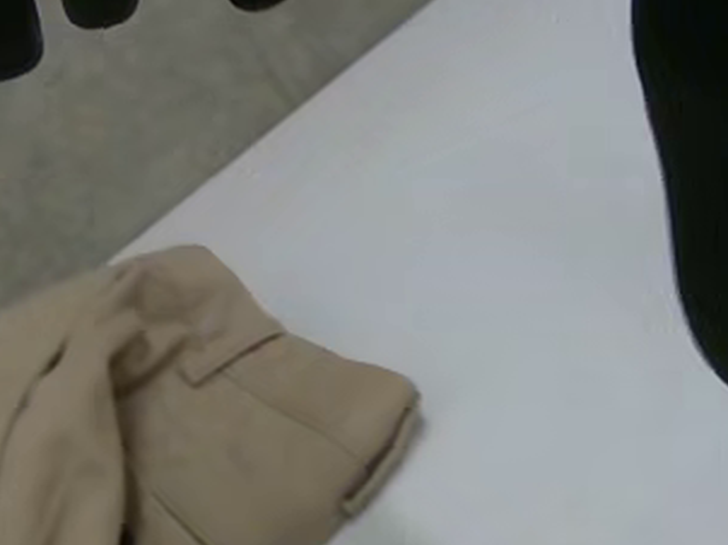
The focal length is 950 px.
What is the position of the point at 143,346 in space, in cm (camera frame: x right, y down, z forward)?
(-10.1, 3.4, 42.3)

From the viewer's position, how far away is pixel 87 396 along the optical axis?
1.171 ft

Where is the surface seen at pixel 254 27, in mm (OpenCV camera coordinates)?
(-91, -202, 781)

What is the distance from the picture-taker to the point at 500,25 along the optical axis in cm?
71.0

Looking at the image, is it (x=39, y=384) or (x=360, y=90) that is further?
(x=360, y=90)

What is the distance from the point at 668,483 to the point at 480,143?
0.973ft

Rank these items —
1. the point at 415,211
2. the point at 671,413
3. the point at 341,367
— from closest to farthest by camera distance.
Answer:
the point at 671,413, the point at 341,367, the point at 415,211

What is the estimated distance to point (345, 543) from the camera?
0.369 meters

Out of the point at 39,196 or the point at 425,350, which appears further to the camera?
the point at 39,196

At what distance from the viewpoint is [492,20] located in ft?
2.388

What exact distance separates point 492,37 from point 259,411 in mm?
398

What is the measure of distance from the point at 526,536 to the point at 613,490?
3.3cm

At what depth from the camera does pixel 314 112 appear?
78.2 cm

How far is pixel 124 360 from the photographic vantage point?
40.9 centimetres

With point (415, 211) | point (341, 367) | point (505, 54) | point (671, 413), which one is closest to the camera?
point (671, 413)

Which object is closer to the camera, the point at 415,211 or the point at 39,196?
the point at 415,211

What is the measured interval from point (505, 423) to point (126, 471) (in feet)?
0.511

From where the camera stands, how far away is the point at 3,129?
27.88 inches

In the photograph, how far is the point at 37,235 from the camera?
741 mm

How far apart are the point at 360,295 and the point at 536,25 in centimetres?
27.2

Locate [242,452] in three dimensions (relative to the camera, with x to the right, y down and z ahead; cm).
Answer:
(-5.1, 7.5, 38.9)

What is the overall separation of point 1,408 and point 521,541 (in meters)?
0.203

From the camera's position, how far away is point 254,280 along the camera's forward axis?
59.0cm
